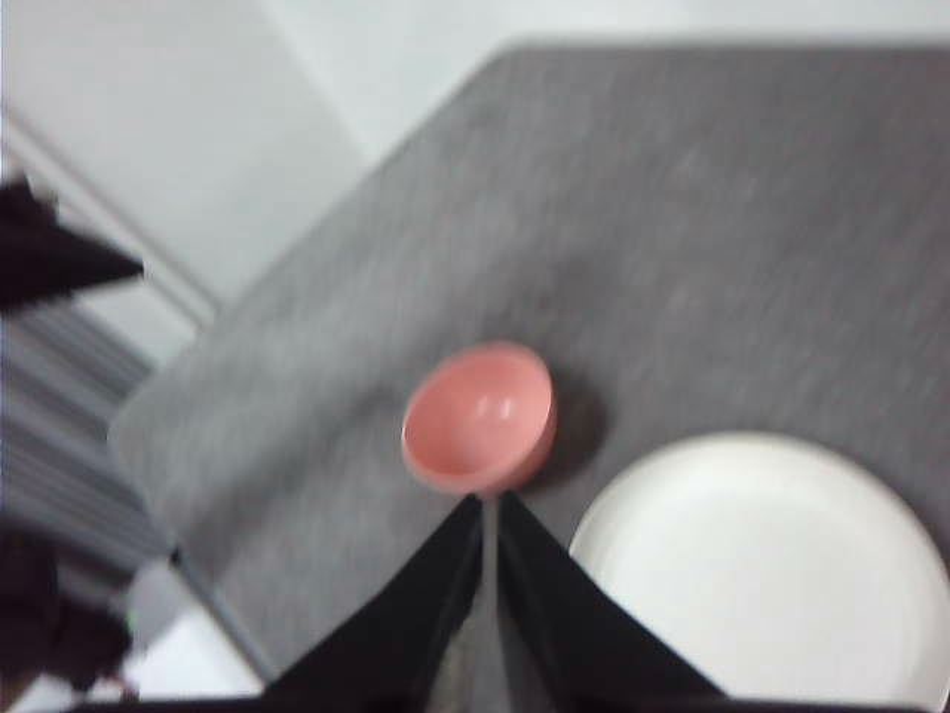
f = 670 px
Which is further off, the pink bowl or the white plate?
the pink bowl
